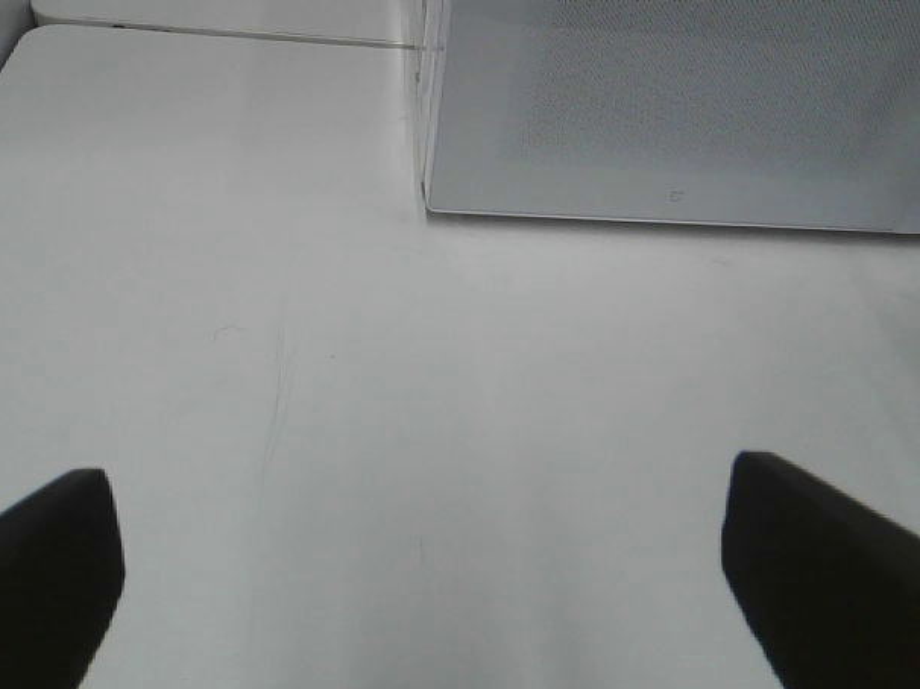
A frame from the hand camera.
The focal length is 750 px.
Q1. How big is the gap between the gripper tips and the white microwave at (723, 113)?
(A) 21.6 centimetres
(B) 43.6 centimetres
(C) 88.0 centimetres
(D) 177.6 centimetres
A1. B

